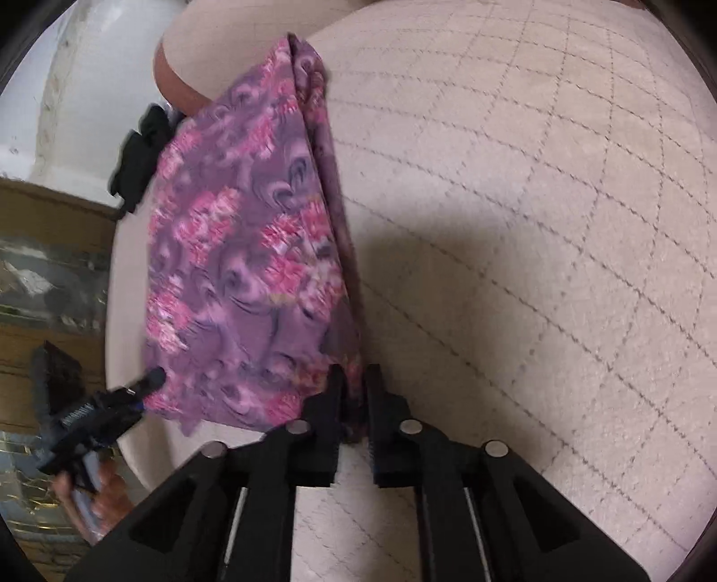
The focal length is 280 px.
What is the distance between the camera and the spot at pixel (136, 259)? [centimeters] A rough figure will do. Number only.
38
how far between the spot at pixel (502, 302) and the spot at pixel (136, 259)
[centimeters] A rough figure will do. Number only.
55
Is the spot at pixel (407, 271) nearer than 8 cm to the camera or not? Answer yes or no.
no
